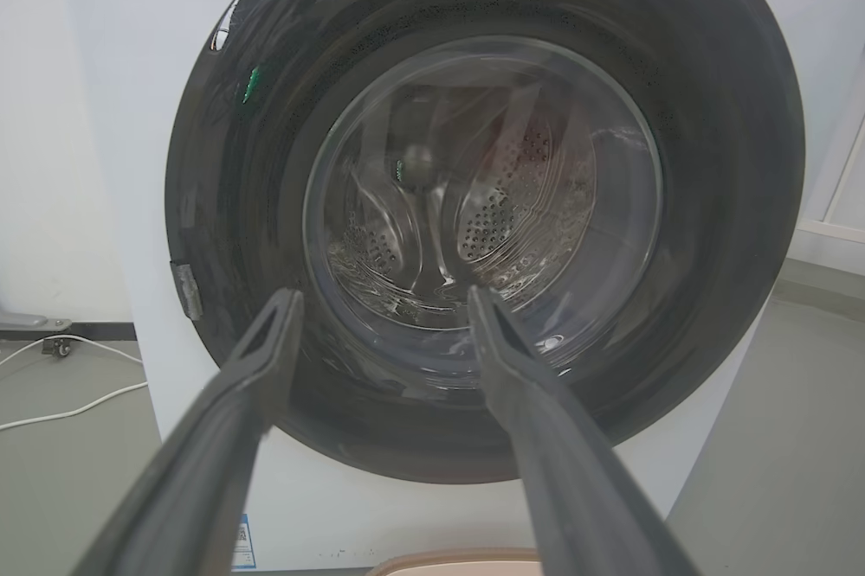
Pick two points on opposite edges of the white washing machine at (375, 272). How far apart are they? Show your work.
Physical span ~ 54.2 cm
Edges: (125, 272), (776, 272)
Span in the image = 776 - 125 = 651 px
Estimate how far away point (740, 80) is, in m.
0.285
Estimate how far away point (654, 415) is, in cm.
39.9
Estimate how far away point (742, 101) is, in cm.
29.2
